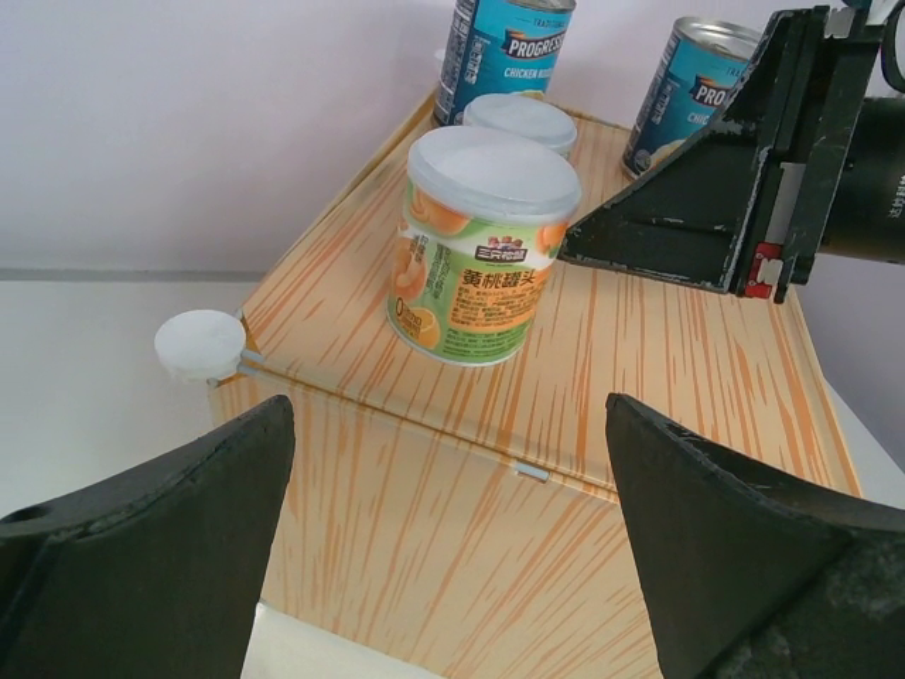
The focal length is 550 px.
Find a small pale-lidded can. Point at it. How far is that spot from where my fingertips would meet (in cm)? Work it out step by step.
Where the fingertips would meet: pixel (448, 409), depth ≈ 14.9 cm
Small pale-lidded can: pixel (491, 197), depth ≈ 21.5 cm
Ahead = object depth - fingertip depth = 21.5 - 14.9 = 6.6 cm
Right of the fingertips ≈ 1.6 cm
Down from the fingertips ≈ -7.4 cm
Straight-line distance = sqrt(ahead^2 + right^2 + down^2) = sqrt(6.6^2 + 1.6^2 + (-7.4)^2) = 10.0 cm
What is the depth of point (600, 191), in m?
0.429
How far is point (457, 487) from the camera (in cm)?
25.4
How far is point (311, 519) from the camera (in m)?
0.318
